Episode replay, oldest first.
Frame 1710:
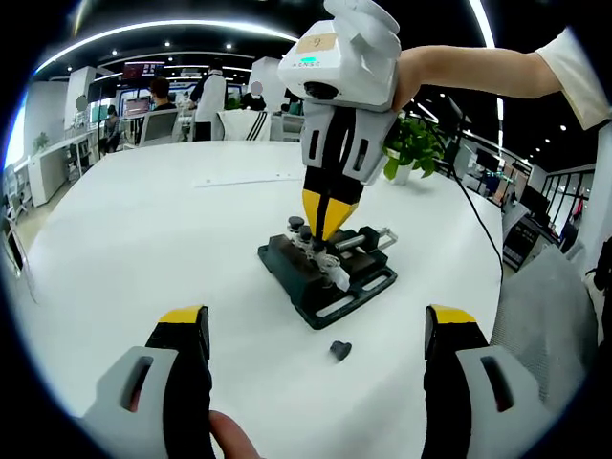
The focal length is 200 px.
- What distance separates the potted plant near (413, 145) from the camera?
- approx. 0.653 metres
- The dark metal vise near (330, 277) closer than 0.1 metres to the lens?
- no
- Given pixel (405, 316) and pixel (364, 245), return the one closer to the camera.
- pixel (405, 316)
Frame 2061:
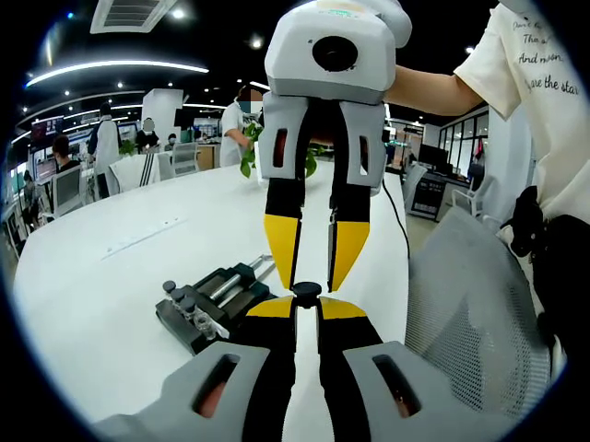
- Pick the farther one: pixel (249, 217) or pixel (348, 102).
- pixel (249, 217)
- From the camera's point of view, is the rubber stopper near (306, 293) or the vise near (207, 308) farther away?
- the vise
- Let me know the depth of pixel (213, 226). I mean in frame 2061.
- approx. 0.484 metres
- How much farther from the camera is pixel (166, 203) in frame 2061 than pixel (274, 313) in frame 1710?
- 0.408 metres
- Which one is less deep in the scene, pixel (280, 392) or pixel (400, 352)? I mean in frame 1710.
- pixel (280, 392)
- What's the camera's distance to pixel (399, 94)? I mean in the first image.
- approx. 0.125 metres
